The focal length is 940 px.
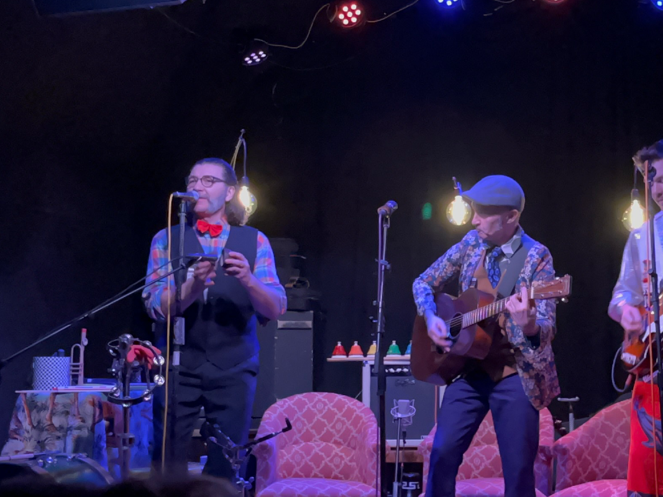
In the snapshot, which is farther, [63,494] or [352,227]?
[352,227]

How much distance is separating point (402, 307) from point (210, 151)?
2.28 metres

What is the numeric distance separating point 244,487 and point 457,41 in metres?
5.00

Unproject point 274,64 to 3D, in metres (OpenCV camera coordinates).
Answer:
(-0.49, -1.62, 8.45)

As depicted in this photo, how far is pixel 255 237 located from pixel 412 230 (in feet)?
14.1

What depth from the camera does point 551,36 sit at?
26.0ft

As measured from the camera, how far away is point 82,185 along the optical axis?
706cm

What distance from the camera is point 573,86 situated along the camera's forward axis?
8024 millimetres

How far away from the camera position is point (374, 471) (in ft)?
18.7

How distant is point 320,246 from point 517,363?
16.9 ft

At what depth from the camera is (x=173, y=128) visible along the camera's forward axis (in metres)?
8.02

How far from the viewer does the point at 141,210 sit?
786 centimetres

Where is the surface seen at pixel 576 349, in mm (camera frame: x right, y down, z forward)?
(2141, 883, 8066)

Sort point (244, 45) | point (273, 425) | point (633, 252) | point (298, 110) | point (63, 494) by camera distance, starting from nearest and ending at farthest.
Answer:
point (63, 494)
point (633, 252)
point (273, 425)
point (244, 45)
point (298, 110)

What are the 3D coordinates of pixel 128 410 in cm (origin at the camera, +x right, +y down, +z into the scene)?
(-102, 83, 497)

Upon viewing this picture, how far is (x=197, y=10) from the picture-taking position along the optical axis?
7331 millimetres

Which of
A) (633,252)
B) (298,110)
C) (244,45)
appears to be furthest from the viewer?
(298,110)

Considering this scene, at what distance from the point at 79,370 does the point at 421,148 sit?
3728 millimetres

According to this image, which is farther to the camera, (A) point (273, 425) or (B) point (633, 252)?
(A) point (273, 425)

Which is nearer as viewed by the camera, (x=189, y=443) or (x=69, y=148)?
(x=189, y=443)

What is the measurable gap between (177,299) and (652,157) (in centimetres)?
218

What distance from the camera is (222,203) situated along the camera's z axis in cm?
473

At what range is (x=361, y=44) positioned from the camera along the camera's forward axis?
827cm
